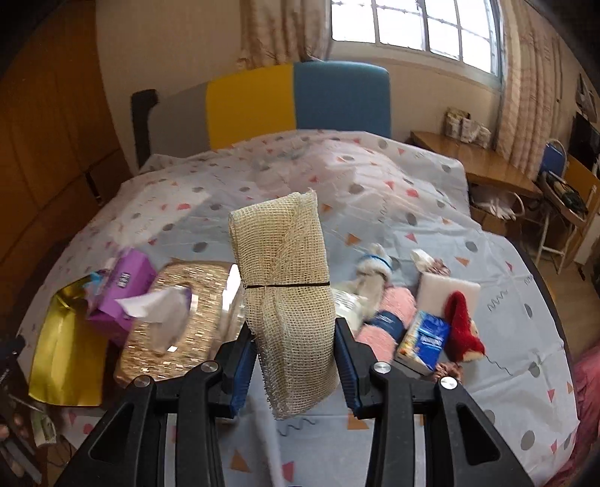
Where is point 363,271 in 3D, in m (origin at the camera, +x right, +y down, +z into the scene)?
(0.098, 0.015, 0.316)

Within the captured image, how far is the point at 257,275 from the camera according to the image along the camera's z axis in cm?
11.2

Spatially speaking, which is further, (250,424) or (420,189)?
(420,189)

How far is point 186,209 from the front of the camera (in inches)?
21.44

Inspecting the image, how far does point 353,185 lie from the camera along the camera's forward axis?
17.15 inches

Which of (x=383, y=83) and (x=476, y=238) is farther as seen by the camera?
(x=383, y=83)

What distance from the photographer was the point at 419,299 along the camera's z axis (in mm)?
284

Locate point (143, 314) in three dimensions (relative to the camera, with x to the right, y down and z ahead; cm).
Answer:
(-12.5, 4.4, 15.8)

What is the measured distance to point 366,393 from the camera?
67 millimetres

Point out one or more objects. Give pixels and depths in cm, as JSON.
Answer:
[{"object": "red plush", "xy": [461, 329], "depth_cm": 22.8}, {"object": "white sock", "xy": [371, 269], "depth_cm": 31.1}]

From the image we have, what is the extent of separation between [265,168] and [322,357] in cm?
70.4

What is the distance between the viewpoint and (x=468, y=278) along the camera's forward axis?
323mm

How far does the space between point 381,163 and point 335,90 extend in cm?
43.6

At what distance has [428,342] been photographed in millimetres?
237

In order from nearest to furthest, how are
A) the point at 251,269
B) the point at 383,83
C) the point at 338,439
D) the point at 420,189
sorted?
the point at 251,269, the point at 338,439, the point at 420,189, the point at 383,83

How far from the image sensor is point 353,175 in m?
0.459

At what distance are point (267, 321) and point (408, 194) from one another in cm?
48.0

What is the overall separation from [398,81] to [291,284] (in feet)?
4.094
